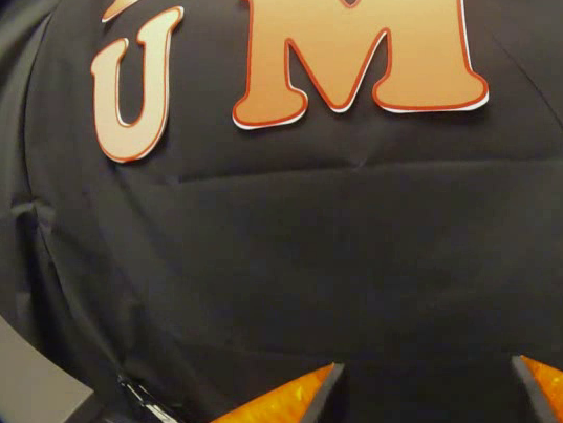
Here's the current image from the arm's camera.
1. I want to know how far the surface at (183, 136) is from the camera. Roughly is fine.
About 574 mm.
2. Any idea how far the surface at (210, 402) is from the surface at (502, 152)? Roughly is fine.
About 1035 mm.
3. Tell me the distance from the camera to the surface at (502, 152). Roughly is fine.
About 373 mm.
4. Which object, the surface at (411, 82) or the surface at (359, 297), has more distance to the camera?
The surface at (359, 297).
